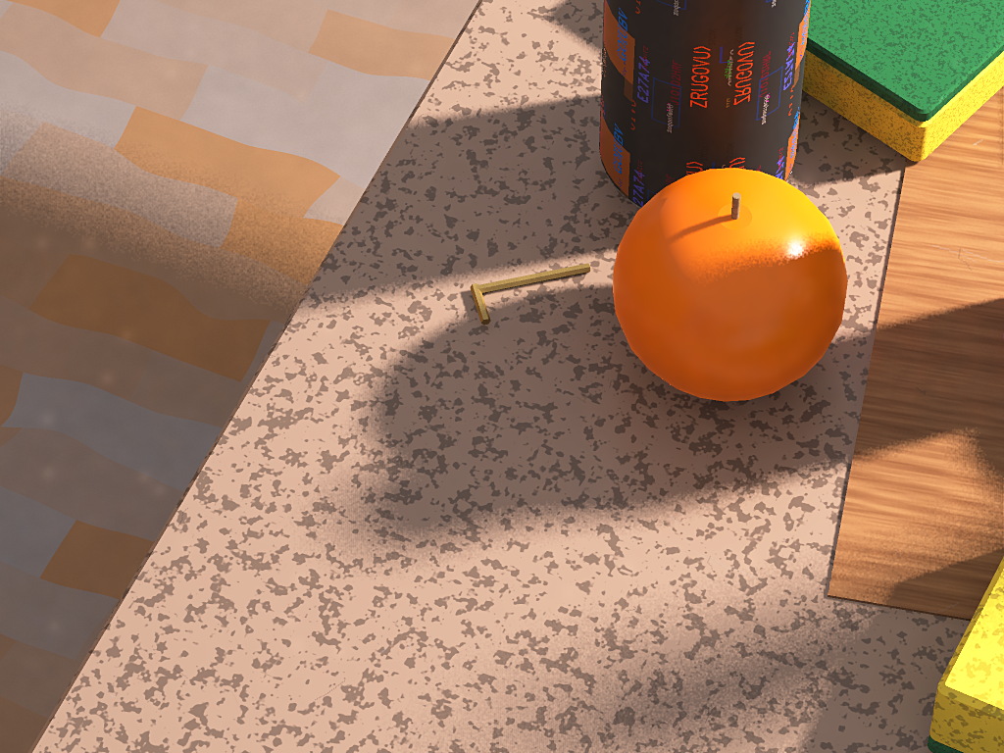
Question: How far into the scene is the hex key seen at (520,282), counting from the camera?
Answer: 1.23 m

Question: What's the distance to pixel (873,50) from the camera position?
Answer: 1.26 m

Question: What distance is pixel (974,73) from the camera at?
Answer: 1.25 m

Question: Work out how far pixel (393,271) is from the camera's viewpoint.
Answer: 1.24 m

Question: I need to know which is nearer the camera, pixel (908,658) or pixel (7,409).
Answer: Pixel (908,658)

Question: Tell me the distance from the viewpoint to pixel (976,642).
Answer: 1.11 m

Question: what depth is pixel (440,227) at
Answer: 1.25 m

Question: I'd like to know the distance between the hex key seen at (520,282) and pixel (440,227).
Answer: 0.04 m

